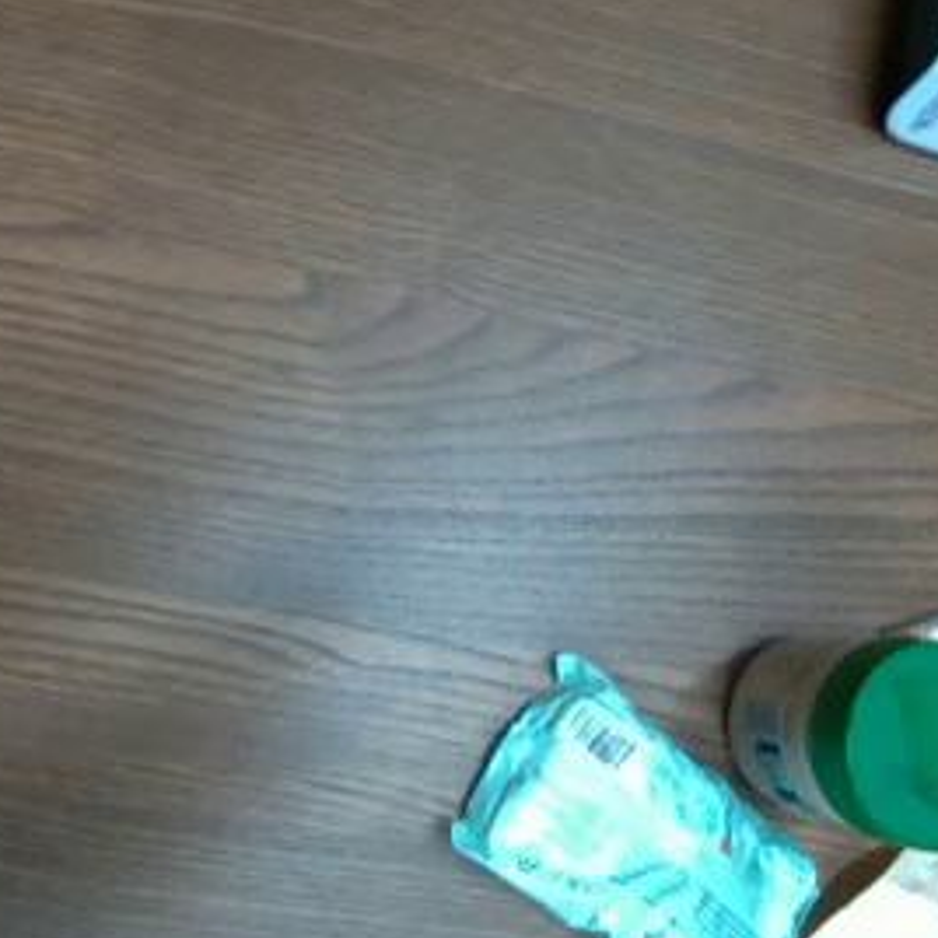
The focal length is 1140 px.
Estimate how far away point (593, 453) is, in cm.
42.9
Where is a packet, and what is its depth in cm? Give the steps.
Pixel: (603, 824)
Edge pixels: (587, 930), (702, 772)
Size in pixels = √((702 - 587)² + (930 - 772)²) = 195 px
Real size ≈ 6.8 cm
Distance from the camera = focal length · real size / size in pixels = 1140 · 6.8 / 195 = 39.8 cm
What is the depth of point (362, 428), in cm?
41.1
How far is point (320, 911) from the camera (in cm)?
39.1
